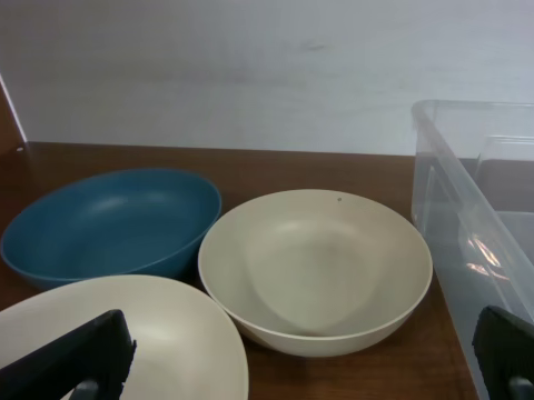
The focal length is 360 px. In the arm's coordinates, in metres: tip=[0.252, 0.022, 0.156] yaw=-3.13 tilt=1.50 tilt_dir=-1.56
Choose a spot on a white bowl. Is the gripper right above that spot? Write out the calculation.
White bowl: pixel (314, 261)
Where the gripper would land: below the picture
Offset right in the picture ~ 0.011 m
Offset up in the picture ~ 0.224 m
Picture right, in the arm's axes = (cos(yaw), sin(yaw)) = (cos(-3.13), sin(-3.13)) = (-1.000, -0.012)
Picture up, in the arm's axes = (-sin(yaw), cos(yaw)) = (0.012, -1.000)
Move = offset right * picture right + offset up * picture up = 0.011 * (-1.000, -0.012) + 0.224 * (0.012, -1.000) = (-0.008, -0.224) m
Target = tip + move = (0.252, 0.022) + (-0.008, -0.224) = (0.244, -0.202) m
Distance to move = sqrt((-0.008)**2 + (-0.224)**2) = 0.224 m
Lined up (within 0.02 m)? 0.224 >= 0.02, so no
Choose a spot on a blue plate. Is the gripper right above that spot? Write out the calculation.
Blue plate: pixel (124, 222)
Where the gripper would land: below the picture
Offset right in the picture ~ -0.214 m
Offset up in the picture ~ 0.290 m
Picture right, in the arm's axes = (cos(yaw), sin(yaw)) = (cos(-3.13), sin(-3.13)) = (-1.000, -0.012)
Picture up, in the arm's axes = (-sin(yaw), cos(yaw)) = (0.012, -1.000)
Move = offset right * picture right + offset up * picture up = -0.214 * (-1.000, -0.012) + 0.290 * (0.012, -1.000) = (0.217, -0.287) m
Target = tip + move = (0.252, 0.022) + (0.217, -0.287) = (0.469, -0.265) m
Distance to move = sqrt(0.217**2 + (-0.287)**2) = 0.360 m
Lined up (within 0.02 m)? 0.360 >= 0.02, so no
